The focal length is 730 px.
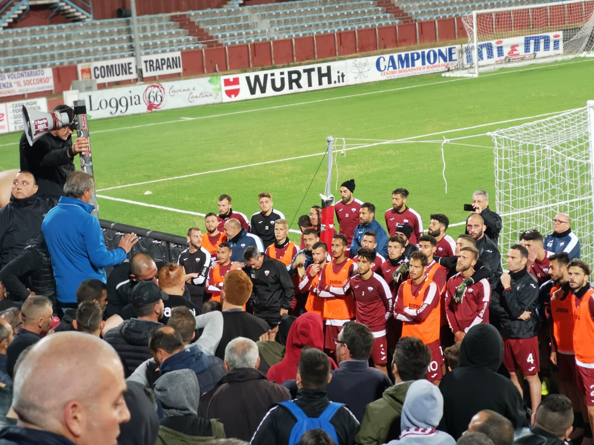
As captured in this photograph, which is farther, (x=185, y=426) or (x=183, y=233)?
(x=183, y=233)

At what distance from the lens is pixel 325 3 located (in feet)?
149

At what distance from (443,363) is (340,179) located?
11.3 m

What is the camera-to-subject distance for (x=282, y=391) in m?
4.50

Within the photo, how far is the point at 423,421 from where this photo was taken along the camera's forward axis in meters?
3.84

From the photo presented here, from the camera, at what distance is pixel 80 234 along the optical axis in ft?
21.7

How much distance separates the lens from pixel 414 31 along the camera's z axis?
44.4 meters

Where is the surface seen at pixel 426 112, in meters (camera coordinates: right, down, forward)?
(4.65, -3.96, 26.40)

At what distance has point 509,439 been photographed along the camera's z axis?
12.0 feet

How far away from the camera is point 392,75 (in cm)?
3674

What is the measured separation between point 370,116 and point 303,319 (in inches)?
871

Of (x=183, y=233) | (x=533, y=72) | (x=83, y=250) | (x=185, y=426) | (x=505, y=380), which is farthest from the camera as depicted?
(x=533, y=72)

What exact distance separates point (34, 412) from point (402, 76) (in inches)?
1433

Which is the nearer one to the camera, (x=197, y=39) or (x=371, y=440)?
(x=371, y=440)

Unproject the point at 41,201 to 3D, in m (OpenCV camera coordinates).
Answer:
(-2.58, -0.21, 7.41)

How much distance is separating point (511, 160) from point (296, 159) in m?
7.03

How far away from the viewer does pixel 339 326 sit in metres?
8.12

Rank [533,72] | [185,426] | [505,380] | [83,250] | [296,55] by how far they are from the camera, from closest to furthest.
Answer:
[185,426] → [505,380] → [83,250] → [533,72] → [296,55]

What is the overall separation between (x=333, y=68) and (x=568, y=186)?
23412mm

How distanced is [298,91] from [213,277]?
26561 mm

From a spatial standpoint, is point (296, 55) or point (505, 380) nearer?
point (505, 380)

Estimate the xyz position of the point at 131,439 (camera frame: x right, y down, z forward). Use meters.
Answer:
(-0.59, 0.77, 2.60)

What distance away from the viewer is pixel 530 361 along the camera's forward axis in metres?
6.68
